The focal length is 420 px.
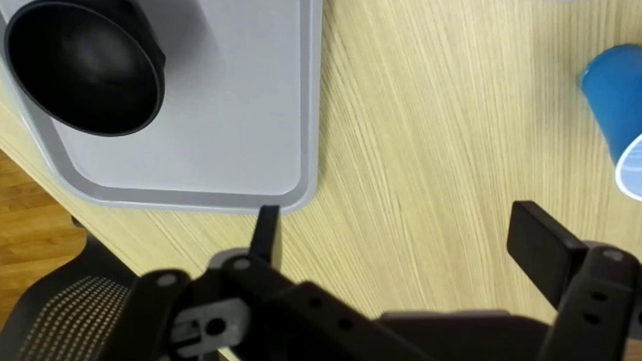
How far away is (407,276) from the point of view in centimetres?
61.0

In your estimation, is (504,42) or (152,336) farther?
(504,42)

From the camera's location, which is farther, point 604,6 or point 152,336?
point 604,6

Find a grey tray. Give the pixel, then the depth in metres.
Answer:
(229,199), 0.508 metres

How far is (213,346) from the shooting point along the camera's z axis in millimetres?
103

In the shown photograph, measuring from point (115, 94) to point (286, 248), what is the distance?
29.3cm

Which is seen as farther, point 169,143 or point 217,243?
point 217,243

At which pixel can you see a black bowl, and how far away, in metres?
(84, 67), 0.380 metres

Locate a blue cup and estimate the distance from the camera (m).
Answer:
[631,95], 0.323 m

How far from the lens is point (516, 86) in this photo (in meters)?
0.401

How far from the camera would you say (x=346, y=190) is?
50.2 centimetres

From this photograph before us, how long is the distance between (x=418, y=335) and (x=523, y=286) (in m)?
0.601

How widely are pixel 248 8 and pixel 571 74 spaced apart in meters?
0.299

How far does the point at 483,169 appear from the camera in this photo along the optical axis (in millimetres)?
470

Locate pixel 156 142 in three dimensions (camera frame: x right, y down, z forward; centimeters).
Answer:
(-18.1, -4.1, 46.2)

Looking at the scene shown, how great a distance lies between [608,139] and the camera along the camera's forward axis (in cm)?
33.9

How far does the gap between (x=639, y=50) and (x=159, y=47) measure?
0.418 m

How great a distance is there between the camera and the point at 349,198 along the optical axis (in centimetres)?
51.1

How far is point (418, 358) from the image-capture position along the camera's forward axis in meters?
0.073

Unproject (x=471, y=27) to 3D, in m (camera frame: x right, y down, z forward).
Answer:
(0.130, -0.132, 0.365)
